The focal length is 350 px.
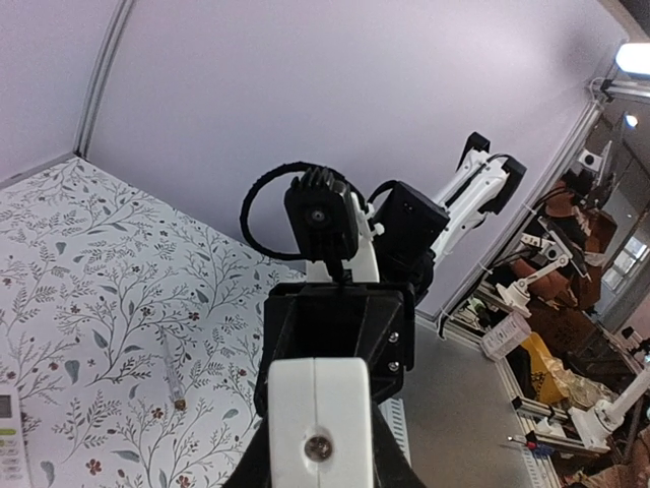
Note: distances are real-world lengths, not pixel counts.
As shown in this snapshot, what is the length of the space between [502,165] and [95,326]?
57.8cm

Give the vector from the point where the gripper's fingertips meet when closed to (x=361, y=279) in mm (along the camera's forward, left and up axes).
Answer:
(163, -29, 22)

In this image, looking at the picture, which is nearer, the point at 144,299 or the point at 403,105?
the point at 144,299

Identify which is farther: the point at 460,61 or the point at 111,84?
the point at 111,84

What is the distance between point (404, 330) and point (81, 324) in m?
0.403

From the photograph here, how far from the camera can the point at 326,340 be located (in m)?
0.221

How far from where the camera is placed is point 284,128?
686mm

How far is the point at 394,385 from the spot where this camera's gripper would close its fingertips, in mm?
121

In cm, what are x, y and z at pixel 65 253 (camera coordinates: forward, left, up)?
(44.1, 40.1, -2.2)

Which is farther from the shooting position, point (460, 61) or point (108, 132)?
point (108, 132)

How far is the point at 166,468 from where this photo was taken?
287 mm

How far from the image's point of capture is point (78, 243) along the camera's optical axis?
18.61 inches

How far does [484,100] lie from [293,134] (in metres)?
0.411

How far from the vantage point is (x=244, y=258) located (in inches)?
27.15

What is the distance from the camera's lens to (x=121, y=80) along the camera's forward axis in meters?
0.647

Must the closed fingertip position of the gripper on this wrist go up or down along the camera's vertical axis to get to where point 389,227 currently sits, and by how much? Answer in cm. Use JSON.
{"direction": "up", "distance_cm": 6.2}

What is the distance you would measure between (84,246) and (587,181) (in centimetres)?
102.8

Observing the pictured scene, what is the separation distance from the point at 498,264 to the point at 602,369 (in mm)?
3102

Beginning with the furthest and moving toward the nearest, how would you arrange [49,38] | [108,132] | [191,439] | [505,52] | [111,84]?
1. [108,132]
2. [111,84]
3. [505,52]
4. [49,38]
5. [191,439]

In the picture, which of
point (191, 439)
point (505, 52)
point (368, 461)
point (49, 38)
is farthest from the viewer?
point (505, 52)

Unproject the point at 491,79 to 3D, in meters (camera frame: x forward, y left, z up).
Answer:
(0.612, -0.352, 0.332)

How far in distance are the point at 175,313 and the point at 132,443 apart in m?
0.219

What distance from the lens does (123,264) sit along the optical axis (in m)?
0.497

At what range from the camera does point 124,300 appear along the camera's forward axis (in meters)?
0.444

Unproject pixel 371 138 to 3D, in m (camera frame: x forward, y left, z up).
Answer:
(0.685, -0.101, 0.205)

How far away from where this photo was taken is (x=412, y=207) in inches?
10.64

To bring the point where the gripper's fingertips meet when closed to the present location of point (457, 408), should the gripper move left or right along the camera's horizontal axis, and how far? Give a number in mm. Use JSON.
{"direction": "right", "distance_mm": 273}
